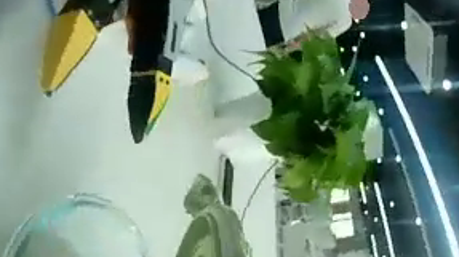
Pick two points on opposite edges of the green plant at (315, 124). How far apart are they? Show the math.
True size: about 29.4 cm
Endpoints: (277, 52), (348, 186)
Apparent size = sqrt((348 - 277)^2 + (186 - 52)^2) = 152 px
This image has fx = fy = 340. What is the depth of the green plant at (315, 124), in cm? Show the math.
Distance = focal length * true size / apparent size = 340 * 29.4 / 152 = 65.8 cm
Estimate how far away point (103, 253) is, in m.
0.283
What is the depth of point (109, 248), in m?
0.294
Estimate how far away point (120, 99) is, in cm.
36.6
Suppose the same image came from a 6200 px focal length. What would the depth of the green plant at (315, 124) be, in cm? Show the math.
Distance = focal length * true size / apparent size = 6200 * 29.4 / 152 = 1199.2 cm
